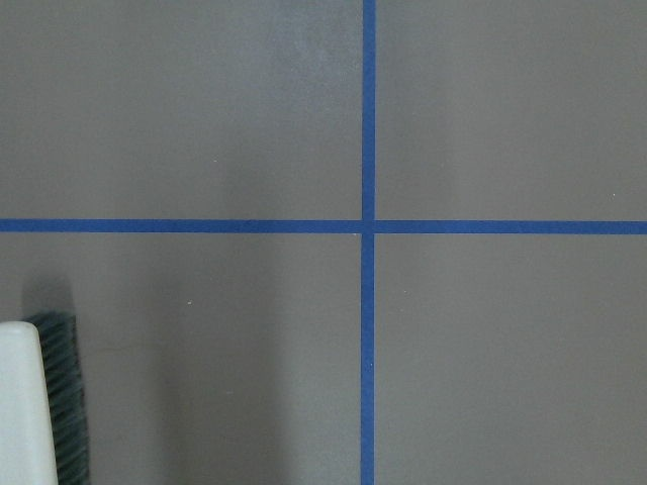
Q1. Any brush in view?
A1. yes

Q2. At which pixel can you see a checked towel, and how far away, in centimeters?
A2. not visible

